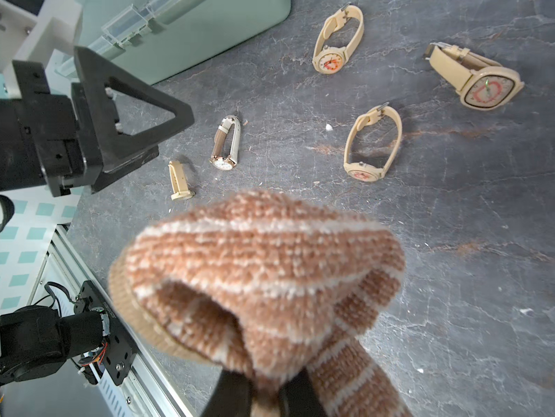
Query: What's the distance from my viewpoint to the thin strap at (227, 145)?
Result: 12.1 inches.
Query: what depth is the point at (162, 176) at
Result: 14.5 inches.
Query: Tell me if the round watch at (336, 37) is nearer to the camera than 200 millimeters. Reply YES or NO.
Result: NO.
